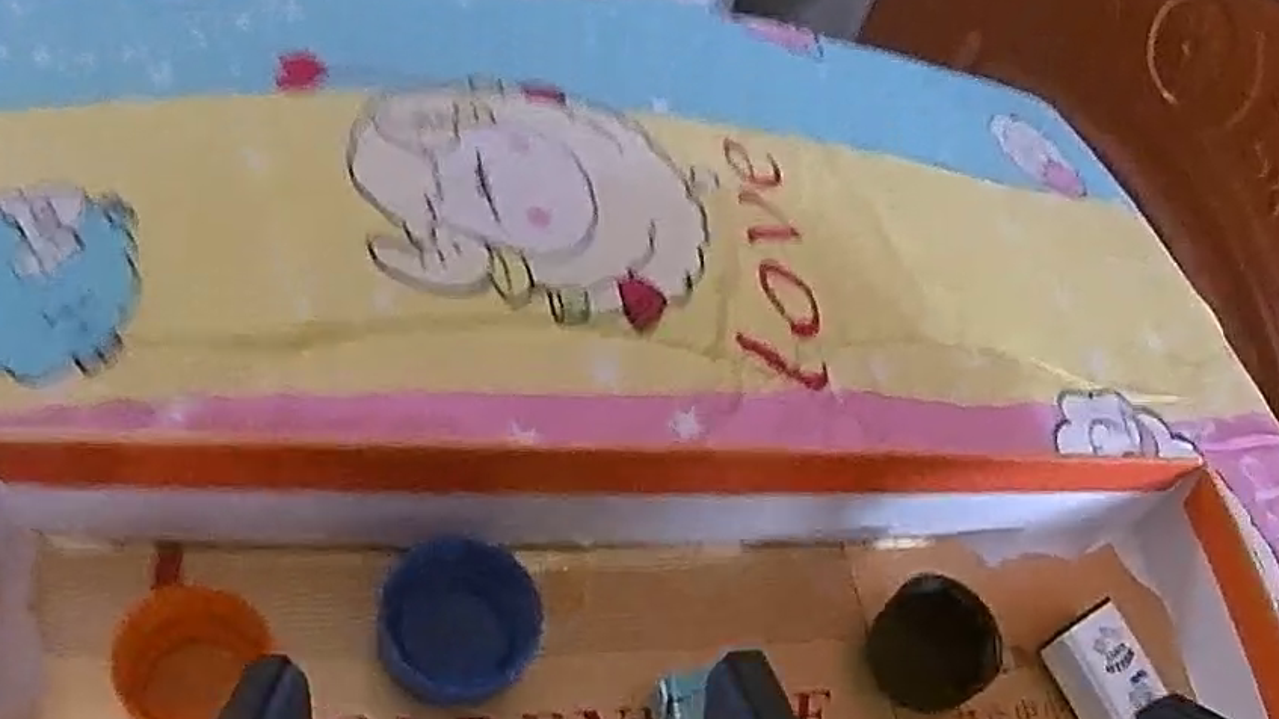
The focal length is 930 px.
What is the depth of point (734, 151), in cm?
31.0
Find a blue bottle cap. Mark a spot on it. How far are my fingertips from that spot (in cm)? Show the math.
Where the fingertips would meet: pixel (512, 675), depth ≈ 13.1 cm
Blue bottle cap: pixel (459, 603), depth ≈ 17.1 cm
Forward = object depth - fingertip depth = 17.1 - 13.1 = 4.0 cm
Right of the fingertips ≈ -1.0 cm
Down from the fingertips ≈ -0.3 cm
Straight-line distance = √(forward² + right² + down²) = √(4.0² + (-1.0)² + (-0.3)²) = 4.1 cm
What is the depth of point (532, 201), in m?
0.27
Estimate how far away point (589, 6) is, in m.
0.37
